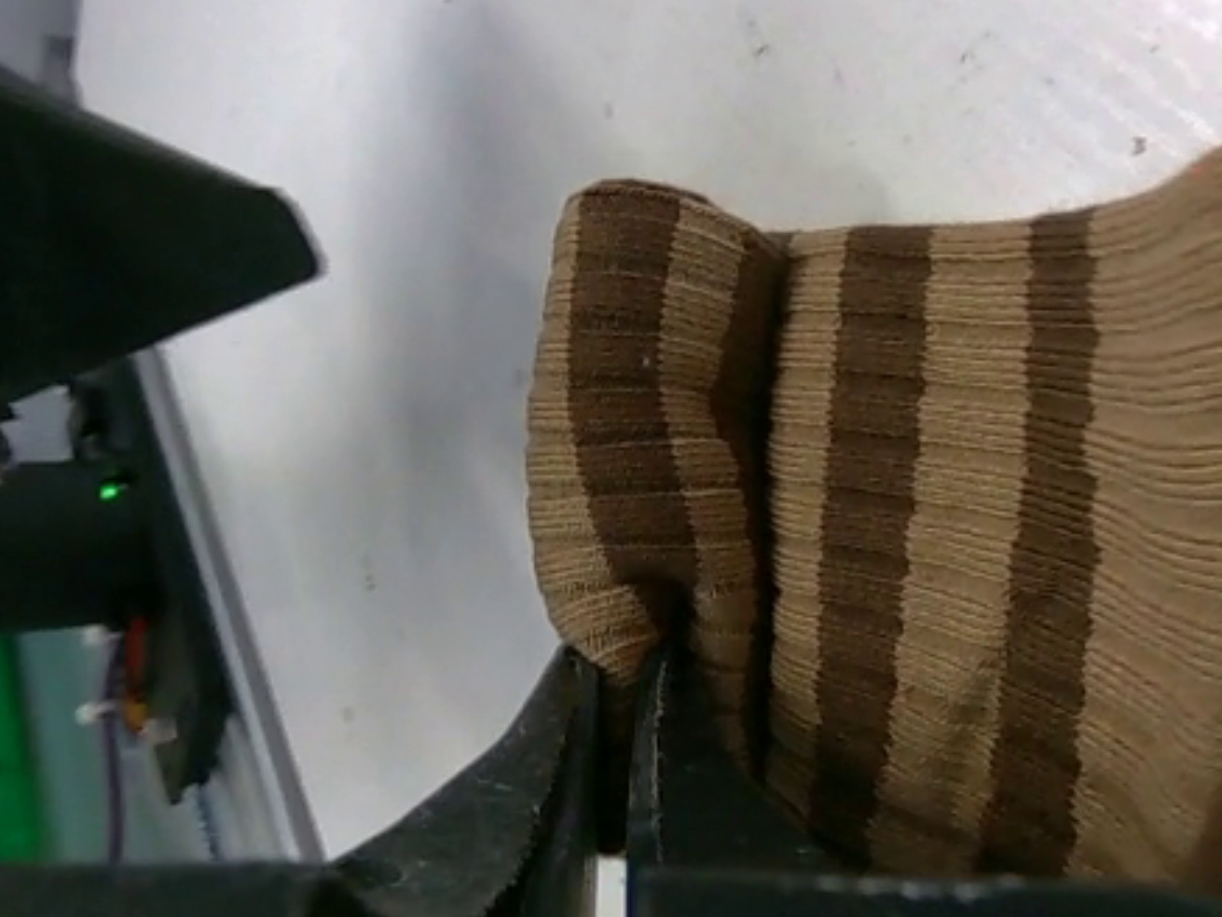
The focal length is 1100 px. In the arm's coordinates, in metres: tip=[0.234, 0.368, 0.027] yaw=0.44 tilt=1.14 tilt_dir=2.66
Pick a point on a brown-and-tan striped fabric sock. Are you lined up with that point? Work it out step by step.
Brown-and-tan striped fabric sock: at (1089, 543)
Going straight down, the gripper lands at: (717, 655)
Offset right in the picture ≈ 0.066 m
Offset up in the picture ≈ 0.021 m
Picture right, in the arm's axes = (cos(yaw), sin(yaw)) = (cos(0.44), sin(0.44)) = (0.905, 0.426)
Picture up, in the arm's axes = (-sin(yaw), cos(yaw)) = (-0.426, 0.905)
Move = offset right * picture right + offset up * picture up = 0.066 * (0.905, 0.426) + 0.021 * (-0.426, 0.905) = (0.051, 0.047) m
New position = tip + move = (0.234, 0.368) + (0.051, 0.047) = (0.285, 0.415) m
Length of the move = sqrt(0.051^2 + 0.047^2) = 0.069 m
Lined up (within 0.02 m)? 0.069 >= 0.02, so no
